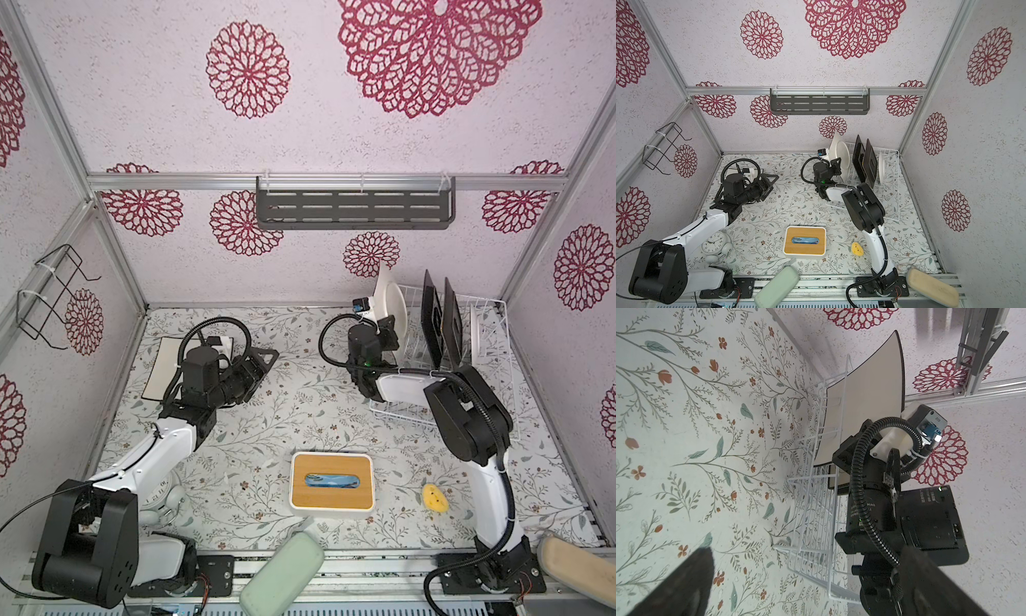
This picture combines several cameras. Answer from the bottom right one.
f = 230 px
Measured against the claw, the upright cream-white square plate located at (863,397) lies right.
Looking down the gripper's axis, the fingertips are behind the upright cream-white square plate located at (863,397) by 36.9 cm.
